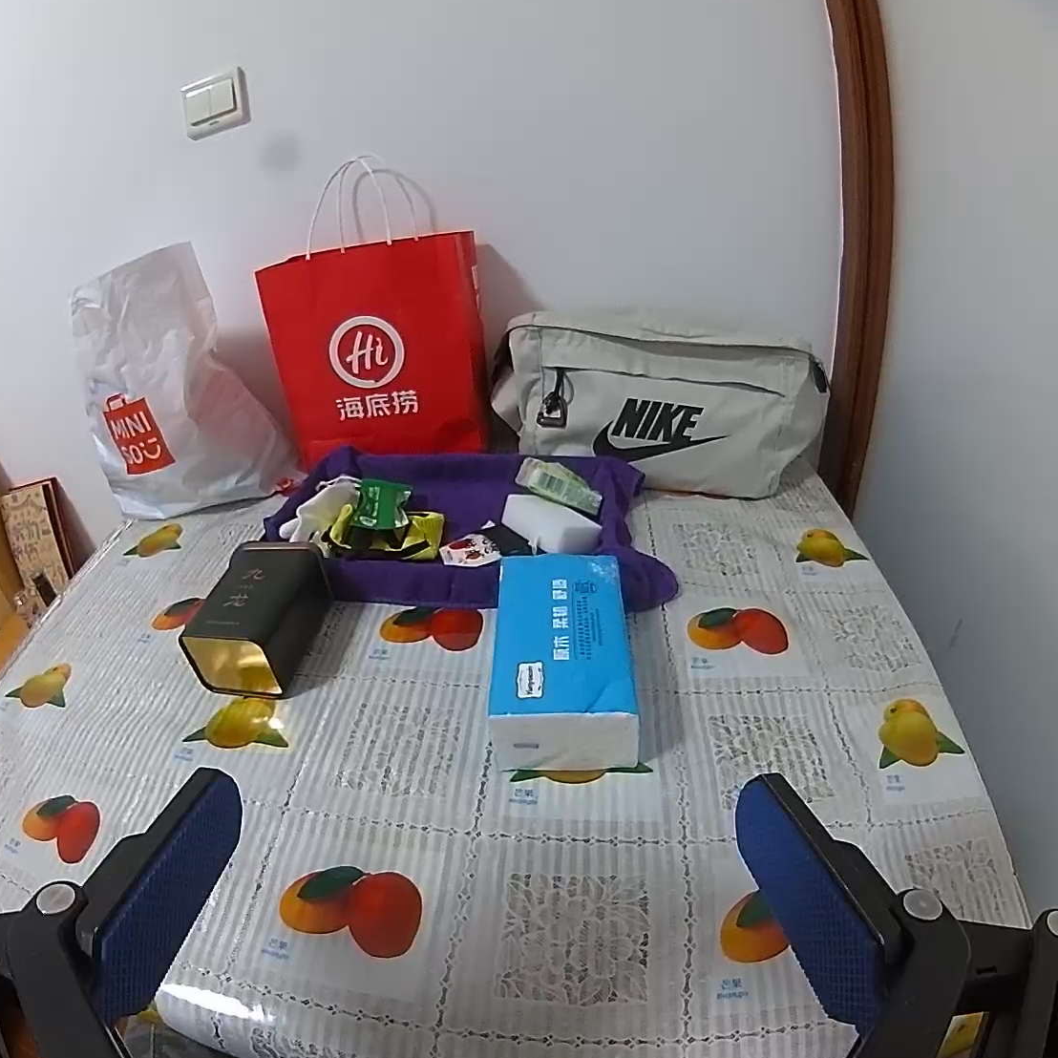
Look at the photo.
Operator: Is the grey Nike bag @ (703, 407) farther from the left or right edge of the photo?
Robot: left
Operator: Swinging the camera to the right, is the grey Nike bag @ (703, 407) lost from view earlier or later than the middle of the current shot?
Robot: later
